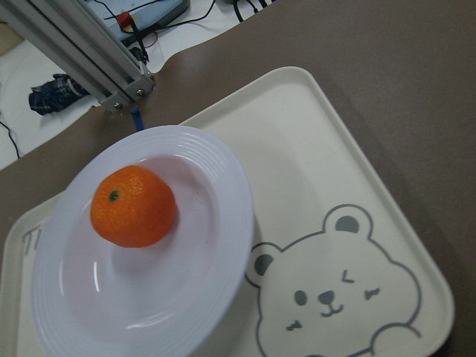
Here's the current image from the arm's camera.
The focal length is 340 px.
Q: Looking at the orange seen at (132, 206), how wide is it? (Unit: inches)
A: 2.6
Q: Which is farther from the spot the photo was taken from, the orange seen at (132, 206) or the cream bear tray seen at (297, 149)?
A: cream bear tray
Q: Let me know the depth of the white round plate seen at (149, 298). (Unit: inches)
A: 11.4
